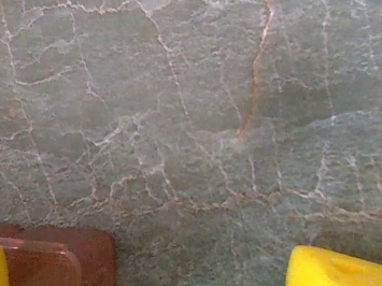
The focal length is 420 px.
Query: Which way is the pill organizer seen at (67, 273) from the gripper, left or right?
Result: left
